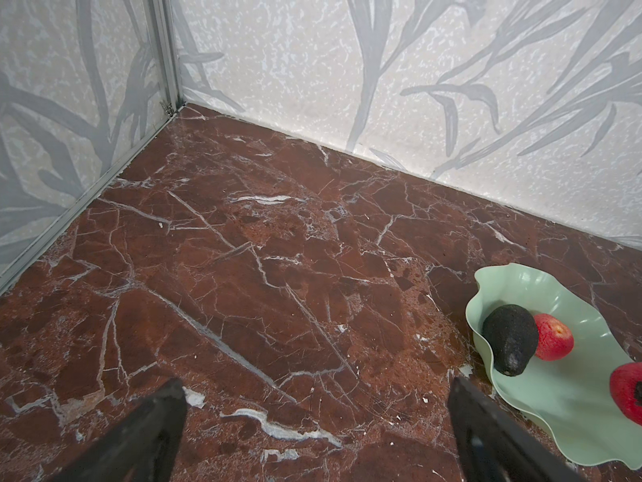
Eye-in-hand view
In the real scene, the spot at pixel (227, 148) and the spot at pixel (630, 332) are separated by 77.2 centimetres, point to point.
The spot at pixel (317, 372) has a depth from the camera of 31.4 centimetres.
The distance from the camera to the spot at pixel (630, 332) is 47.9 centimetres.
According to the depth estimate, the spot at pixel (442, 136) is 56.4 centimetres from the camera.
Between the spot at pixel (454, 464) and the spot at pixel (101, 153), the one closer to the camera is the spot at pixel (454, 464).
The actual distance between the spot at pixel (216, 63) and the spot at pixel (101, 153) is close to 26.1 centimetres.
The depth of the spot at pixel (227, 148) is 49.4 centimetres.
